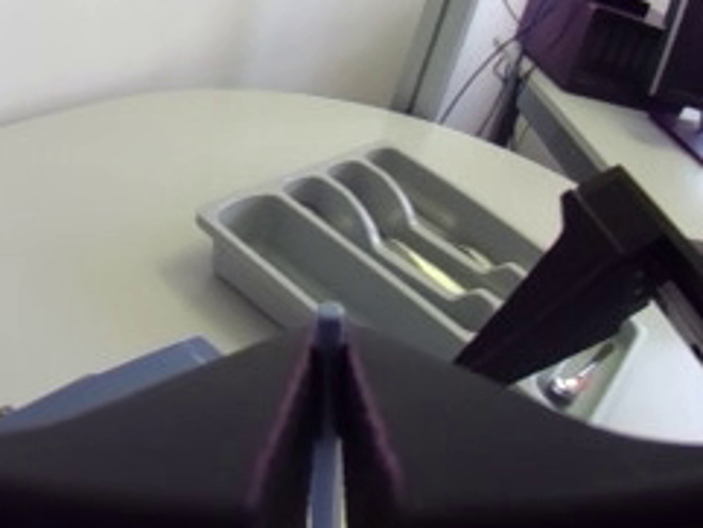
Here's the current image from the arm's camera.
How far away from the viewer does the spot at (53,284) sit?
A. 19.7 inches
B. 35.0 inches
A

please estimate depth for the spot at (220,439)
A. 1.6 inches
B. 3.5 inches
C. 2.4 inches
C

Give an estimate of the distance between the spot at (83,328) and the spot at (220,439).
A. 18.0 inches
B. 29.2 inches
A

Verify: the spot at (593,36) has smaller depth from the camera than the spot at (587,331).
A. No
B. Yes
A

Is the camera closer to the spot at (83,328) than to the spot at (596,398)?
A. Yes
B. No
A

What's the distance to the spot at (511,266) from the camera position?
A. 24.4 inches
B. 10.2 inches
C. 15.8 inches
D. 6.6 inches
A

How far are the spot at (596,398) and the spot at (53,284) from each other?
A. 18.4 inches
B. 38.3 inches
A

